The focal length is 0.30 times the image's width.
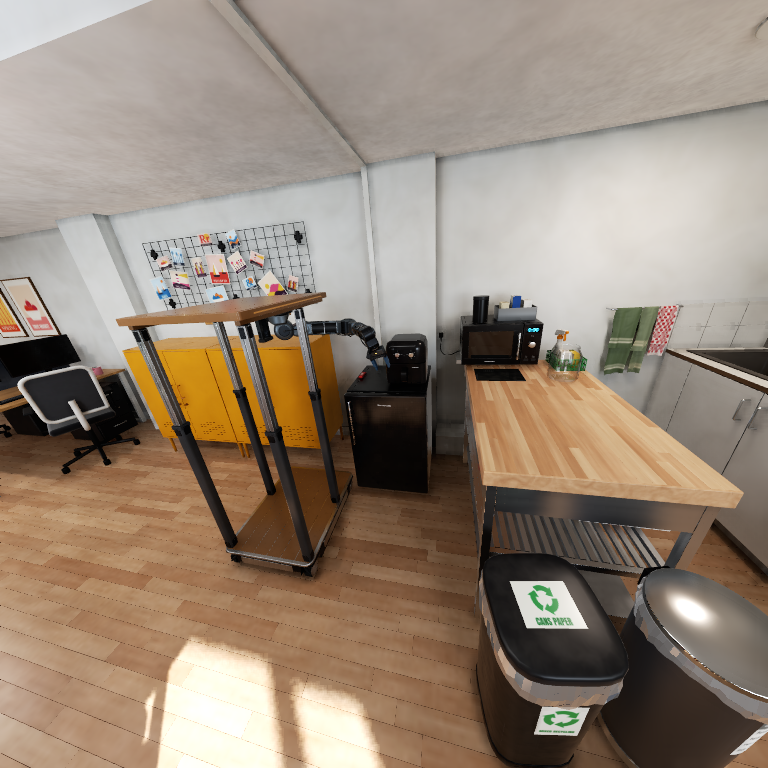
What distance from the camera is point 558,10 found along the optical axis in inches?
30.89

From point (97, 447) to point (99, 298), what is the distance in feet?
5.047

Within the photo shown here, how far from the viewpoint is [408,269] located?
1.993 m

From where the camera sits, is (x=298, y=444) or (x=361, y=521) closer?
(x=361, y=521)

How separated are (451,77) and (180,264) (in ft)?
8.474

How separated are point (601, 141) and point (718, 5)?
0.882 metres

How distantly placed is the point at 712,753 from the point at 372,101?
2.398 metres

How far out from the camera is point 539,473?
916mm

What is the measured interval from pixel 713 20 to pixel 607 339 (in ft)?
5.042

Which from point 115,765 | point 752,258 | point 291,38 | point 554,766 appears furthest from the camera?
point 752,258

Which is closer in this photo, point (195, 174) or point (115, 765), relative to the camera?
point (115, 765)

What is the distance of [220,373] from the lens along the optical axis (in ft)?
7.409

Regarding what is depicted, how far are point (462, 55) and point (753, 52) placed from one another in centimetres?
116.6

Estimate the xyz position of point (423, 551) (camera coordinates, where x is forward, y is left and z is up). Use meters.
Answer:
(1.644, -0.241, -1.022)

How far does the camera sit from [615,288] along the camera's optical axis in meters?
1.870

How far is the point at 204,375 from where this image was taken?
230.5 centimetres

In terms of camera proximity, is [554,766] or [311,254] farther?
[311,254]

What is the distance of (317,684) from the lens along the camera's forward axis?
3.763 ft

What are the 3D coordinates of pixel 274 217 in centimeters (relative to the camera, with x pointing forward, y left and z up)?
(216.2, 87.9, 133.7)

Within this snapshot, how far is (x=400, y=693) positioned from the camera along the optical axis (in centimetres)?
110.3

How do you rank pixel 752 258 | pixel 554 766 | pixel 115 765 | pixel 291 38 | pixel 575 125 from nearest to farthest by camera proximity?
pixel 291 38 → pixel 554 766 → pixel 115 765 → pixel 575 125 → pixel 752 258

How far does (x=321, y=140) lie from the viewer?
1.426 m

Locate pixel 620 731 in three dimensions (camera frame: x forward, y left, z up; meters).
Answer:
(0.905, -0.795, -1.168)
